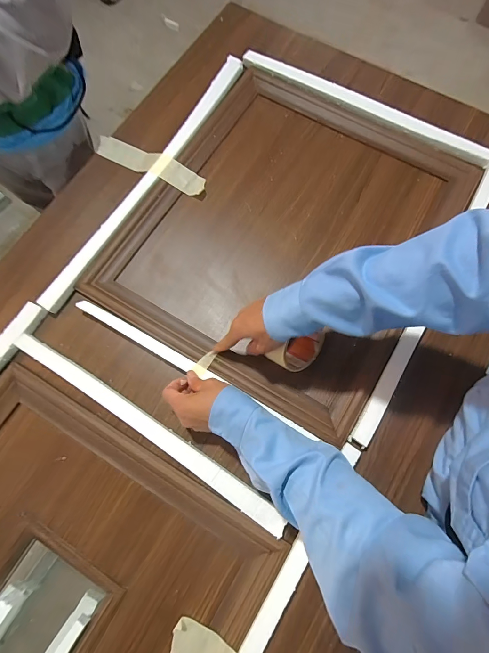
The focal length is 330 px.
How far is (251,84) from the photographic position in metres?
0.709

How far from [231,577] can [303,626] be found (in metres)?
0.122

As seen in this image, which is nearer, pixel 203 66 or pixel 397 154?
pixel 397 154

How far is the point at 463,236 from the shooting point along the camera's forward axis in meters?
0.308

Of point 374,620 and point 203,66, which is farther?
point 203,66

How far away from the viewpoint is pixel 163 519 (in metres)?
0.473

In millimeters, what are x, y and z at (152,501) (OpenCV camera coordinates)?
(-136, 262, 482)

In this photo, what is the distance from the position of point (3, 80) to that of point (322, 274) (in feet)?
1.943

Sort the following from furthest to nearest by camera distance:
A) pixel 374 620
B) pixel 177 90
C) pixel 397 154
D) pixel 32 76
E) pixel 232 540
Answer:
pixel 177 90 → pixel 397 154 → pixel 32 76 → pixel 232 540 → pixel 374 620

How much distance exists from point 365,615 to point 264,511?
0.198m

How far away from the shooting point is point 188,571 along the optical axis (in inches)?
17.71

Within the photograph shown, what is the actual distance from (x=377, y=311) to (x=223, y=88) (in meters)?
0.621

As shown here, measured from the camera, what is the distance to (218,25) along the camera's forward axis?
30.26 inches

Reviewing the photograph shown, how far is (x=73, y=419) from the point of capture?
1.710 ft

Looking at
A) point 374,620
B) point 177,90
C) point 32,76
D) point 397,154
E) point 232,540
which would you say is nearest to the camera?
point 374,620

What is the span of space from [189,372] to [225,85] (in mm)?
601

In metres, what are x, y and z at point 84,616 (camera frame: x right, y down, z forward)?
(-0.222, 0.405, 0.449)

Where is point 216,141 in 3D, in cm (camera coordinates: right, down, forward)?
(-5.3, -36.6, 67.3)

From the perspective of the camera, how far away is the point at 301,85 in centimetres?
69.3

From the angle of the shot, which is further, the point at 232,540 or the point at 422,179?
the point at 422,179

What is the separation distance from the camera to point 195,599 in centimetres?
43.9

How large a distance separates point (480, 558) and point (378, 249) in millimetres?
302

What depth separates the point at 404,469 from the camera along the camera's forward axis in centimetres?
48.3
